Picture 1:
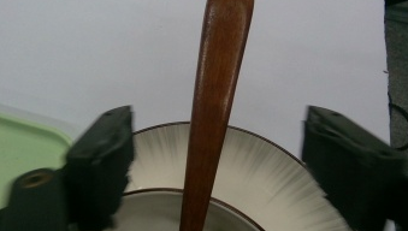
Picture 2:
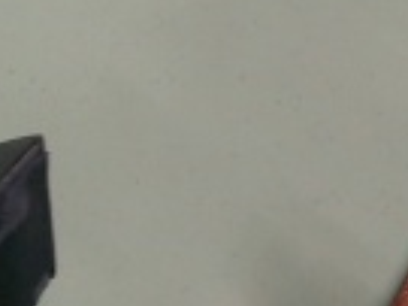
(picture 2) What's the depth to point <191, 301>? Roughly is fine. 150 millimetres.
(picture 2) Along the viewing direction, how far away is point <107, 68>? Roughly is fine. 174 millimetres.
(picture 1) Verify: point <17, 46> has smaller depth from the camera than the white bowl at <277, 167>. No.
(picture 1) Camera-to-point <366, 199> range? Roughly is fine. 68 millimetres.
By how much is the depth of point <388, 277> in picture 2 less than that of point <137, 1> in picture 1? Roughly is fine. 86 millimetres.
